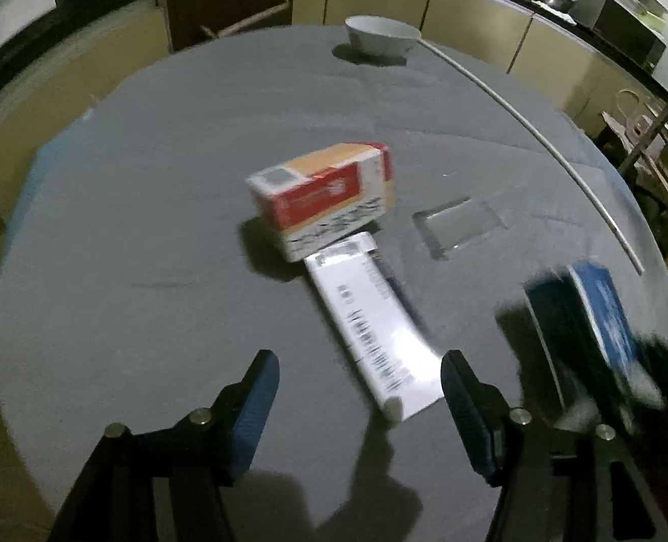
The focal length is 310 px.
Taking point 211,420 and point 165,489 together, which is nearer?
point 211,420

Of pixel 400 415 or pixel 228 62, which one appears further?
pixel 228 62

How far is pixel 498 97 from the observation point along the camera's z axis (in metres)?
0.377

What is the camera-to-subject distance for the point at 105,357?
163 mm

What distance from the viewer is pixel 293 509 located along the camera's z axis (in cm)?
13.2

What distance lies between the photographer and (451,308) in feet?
0.657

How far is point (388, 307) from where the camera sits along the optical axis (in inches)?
7.01

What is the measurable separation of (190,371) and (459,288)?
0.187m

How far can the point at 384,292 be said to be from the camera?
0.183 m

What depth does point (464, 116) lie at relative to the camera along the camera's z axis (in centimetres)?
33.1

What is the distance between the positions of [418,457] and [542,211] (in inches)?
10.16

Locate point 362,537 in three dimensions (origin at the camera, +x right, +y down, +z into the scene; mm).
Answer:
(13, 148, 125)

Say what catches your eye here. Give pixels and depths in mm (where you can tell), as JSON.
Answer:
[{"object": "long white box", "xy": [373, 328], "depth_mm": 172}, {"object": "thin white rod", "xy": [534, 132], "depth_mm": 340}, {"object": "clear plastic sheet", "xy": [459, 227]}, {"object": "red-and-orange carton", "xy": [322, 191], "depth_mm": 170}, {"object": "grey table", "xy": [131, 233], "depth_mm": 210}, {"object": "white bowl", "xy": [381, 33]}]

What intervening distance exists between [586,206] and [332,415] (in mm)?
364

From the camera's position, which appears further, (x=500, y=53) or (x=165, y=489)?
(x=500, y=53)

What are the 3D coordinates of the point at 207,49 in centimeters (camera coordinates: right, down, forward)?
(-22.5, -37.7, 40.0)

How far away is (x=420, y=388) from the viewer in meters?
0.156

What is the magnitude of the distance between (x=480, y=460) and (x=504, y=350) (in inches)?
5.86
